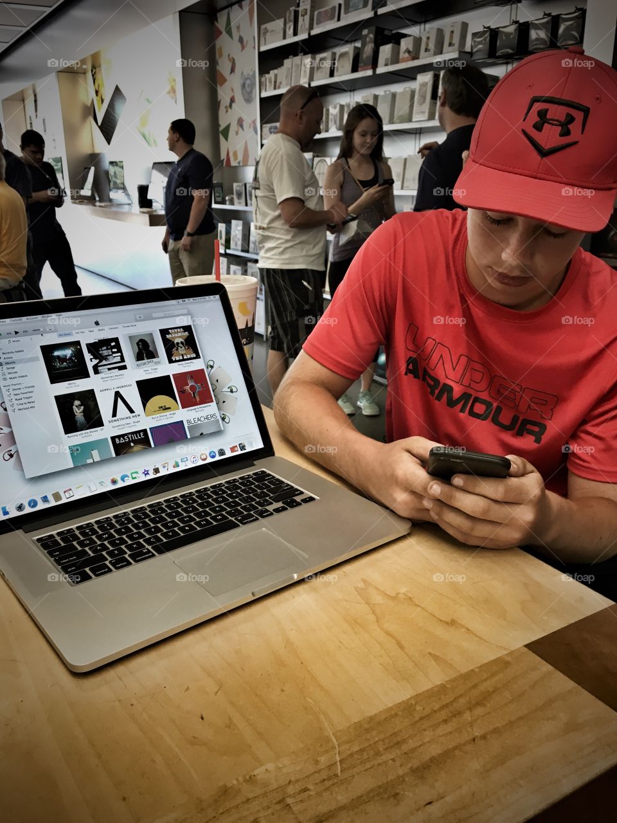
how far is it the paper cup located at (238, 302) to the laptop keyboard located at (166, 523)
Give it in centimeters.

Approx. 34.8 cm

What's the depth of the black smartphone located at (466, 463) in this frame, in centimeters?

Approx. 72.2 cm

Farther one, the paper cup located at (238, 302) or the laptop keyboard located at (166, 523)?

The paper cup

